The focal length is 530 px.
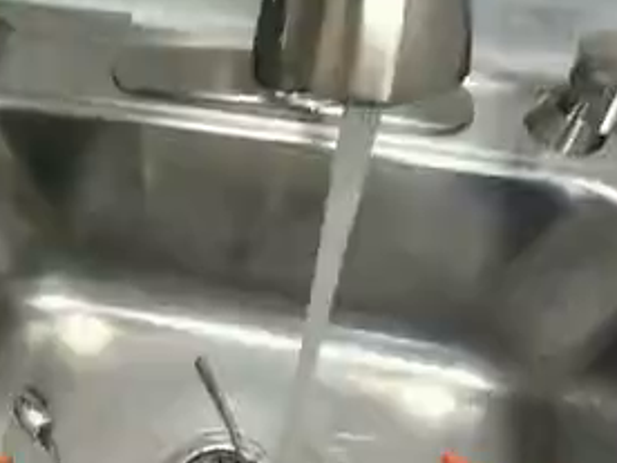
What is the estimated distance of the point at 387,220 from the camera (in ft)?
1.388

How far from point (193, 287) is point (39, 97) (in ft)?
0.660

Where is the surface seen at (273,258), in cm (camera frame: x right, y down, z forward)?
(-3.0, 2.4, 46.0)

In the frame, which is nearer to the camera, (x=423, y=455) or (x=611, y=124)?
(x=611, y=124)

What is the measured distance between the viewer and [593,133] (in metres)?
0.403

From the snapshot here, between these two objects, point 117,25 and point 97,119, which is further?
point 117,25

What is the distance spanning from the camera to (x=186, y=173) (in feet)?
1.365

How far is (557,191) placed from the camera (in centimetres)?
39.6

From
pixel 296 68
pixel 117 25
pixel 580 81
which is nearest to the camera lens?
pixel 296 68

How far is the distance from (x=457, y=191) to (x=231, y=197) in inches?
6.41

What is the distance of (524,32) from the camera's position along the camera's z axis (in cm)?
45.8

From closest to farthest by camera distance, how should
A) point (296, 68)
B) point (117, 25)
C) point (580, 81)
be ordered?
point (296, 68) < point (580, 81) < point (117, 25)

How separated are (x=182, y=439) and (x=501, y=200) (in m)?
0.323

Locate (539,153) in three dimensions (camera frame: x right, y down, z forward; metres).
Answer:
(0.153, -0.048, 0.406)

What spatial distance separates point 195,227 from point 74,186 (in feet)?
0.342

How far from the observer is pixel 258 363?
49.5 cm

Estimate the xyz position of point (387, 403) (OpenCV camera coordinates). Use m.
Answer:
(0.073, 0.158, 0.484)

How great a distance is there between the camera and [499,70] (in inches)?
17.90

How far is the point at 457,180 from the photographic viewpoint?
1.311 feet

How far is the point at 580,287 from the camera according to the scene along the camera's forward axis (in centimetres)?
41.2

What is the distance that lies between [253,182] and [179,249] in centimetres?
10.2

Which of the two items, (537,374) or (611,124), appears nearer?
(611,124)

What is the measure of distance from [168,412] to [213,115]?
0.861 feet
